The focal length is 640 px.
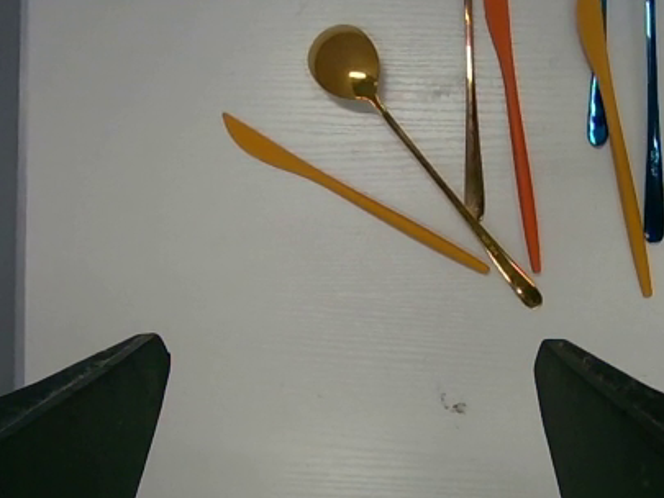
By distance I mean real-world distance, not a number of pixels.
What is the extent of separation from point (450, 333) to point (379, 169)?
0.10m

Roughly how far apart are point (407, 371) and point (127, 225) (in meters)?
0.20

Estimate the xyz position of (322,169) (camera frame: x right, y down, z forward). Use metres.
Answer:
(-0.005, -0.048, 0.390)

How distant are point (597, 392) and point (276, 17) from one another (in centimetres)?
34.7

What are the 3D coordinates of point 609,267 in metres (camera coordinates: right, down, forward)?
(0.157, 0.011, 0.353)

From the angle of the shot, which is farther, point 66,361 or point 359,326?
point 66,361

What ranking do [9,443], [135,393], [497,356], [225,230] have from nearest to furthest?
[9,443]
[135,393]
[497,356]
[225,230]

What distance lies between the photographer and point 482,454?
36.4 centimetres

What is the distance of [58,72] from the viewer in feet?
1.41

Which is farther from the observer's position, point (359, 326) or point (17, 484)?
point (359, 326)

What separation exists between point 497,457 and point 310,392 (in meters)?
0.12

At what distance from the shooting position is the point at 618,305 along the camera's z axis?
1.152ft

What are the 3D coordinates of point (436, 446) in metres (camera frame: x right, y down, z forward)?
(0.062, 0.116, 0.370)

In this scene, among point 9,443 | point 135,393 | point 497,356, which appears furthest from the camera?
point 497,356

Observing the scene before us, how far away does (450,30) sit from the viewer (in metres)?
0.38

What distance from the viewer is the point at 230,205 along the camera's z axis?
1.320ft

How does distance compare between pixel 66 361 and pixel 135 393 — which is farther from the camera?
pixel 66 361

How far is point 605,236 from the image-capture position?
0.35 metres

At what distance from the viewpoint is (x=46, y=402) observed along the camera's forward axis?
0.336 feet

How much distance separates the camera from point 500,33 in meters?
0.37

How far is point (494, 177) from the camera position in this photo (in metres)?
0.37

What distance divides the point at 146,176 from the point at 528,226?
9.35 inches
